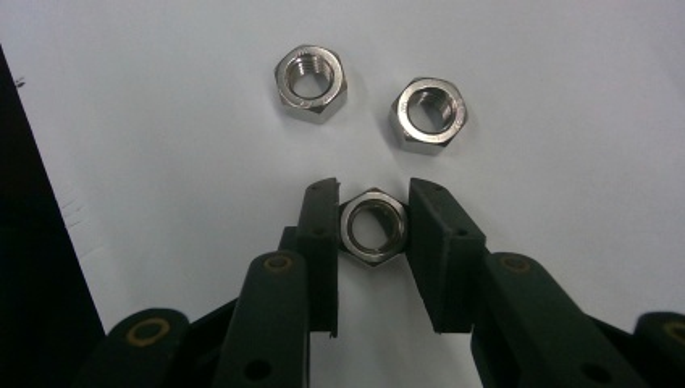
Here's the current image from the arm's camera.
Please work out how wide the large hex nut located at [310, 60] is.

0.020 m

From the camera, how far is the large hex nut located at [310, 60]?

0.109 m

